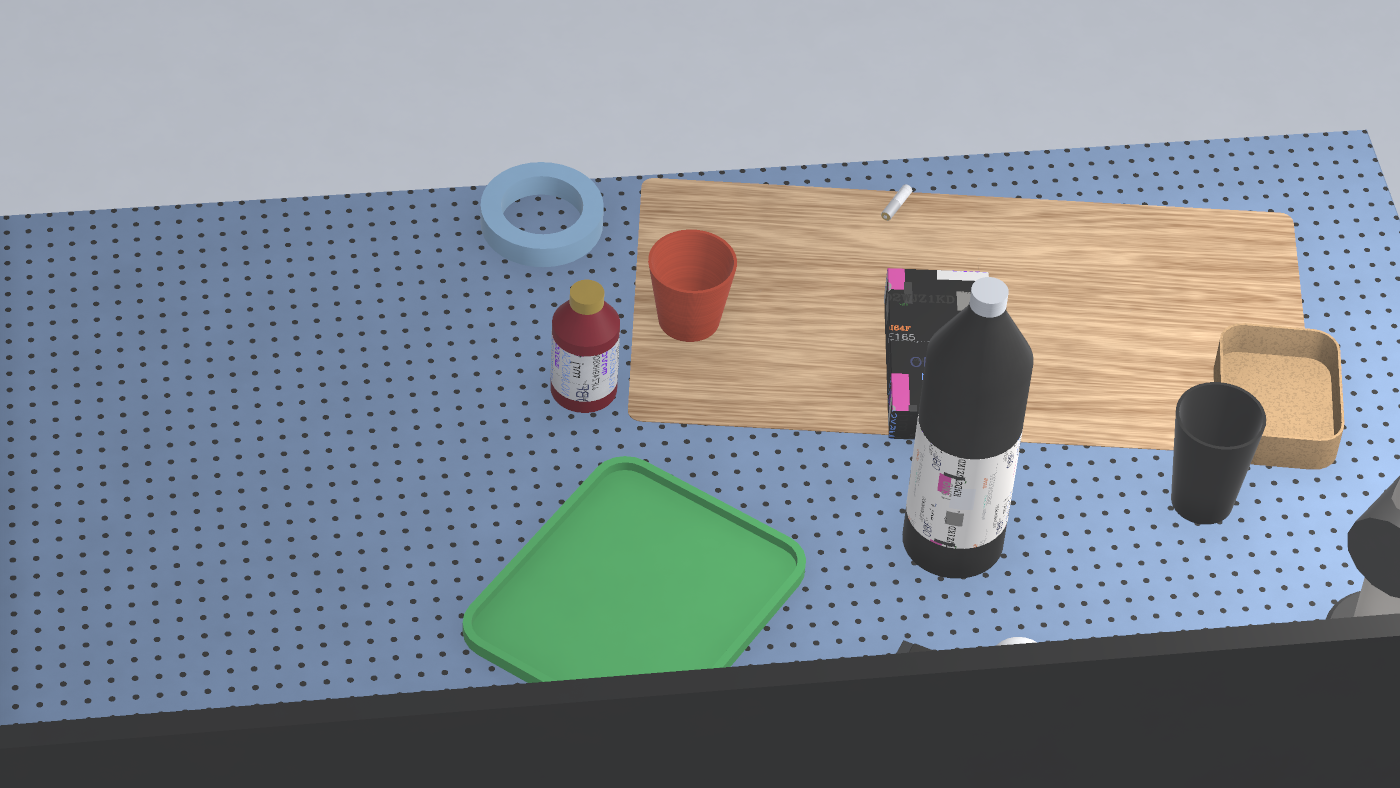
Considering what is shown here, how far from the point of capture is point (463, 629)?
3.130 metres

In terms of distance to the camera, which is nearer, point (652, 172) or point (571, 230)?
point (571, 230)

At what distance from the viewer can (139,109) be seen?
4.723 m

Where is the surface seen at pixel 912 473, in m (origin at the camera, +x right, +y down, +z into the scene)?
(0.180, 0.067, 3.160)

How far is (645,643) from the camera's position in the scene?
3.137 m

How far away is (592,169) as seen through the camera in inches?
184.56

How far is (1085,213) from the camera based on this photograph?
11.515 feet

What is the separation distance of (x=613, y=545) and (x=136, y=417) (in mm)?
442

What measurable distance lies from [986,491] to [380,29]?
1.922 meters

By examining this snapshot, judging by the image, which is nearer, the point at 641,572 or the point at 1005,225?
the point at 641,572

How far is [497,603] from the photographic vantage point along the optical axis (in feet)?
10.363

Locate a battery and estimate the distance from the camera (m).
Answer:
(896,202), 3.494 m

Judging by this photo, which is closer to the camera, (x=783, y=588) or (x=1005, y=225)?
(x=783, y=588)

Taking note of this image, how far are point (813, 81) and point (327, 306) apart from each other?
154.4 cm

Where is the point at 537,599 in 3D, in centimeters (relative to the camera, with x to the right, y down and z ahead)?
(-13.8, 17.4, 316.4)

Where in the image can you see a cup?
(1213, 449)

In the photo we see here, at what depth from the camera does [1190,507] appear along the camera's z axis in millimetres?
3245

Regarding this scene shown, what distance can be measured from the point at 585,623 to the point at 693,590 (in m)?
0.099

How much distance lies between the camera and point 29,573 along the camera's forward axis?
316.1cm
